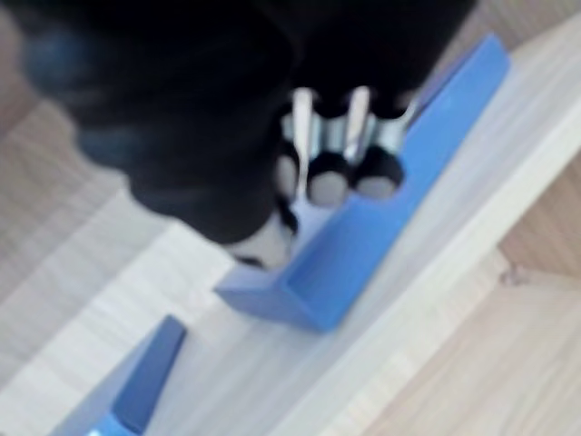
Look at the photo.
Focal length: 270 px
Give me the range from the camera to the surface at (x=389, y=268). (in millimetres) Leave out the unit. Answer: 129
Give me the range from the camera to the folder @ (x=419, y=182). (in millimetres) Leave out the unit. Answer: 159
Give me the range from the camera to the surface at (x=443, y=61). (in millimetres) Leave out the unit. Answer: 348
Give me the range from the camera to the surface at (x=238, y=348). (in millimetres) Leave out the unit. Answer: 209
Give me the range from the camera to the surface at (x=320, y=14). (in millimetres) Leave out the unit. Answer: 59
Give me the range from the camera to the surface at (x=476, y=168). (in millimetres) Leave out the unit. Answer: 139
